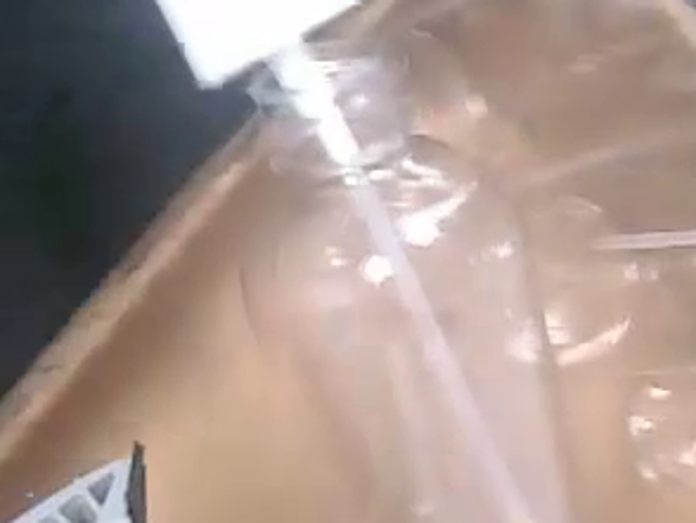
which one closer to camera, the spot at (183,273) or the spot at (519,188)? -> The spot at (183,273)
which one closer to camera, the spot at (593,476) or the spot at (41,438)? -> The spot at (41,438)
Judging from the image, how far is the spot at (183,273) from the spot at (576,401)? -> About 92mm
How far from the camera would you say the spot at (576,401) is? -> About 227mm
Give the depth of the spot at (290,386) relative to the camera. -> About 203mm
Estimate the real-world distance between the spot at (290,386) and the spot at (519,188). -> About 63mm
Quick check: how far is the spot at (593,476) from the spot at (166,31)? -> About 124mm
